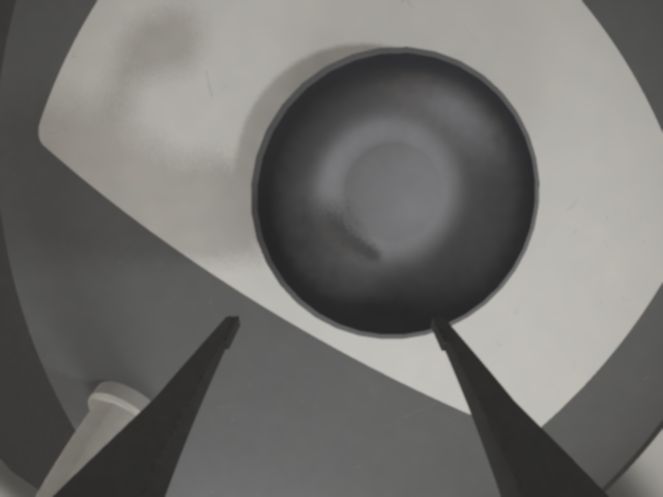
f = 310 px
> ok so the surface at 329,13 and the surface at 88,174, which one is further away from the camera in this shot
the surface at 88,174
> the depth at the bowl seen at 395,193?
173 mm
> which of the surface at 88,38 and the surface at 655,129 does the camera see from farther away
the surface at 655,129
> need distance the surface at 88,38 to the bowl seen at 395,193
236 mm
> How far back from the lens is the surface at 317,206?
172 mm
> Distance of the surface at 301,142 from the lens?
151 mm
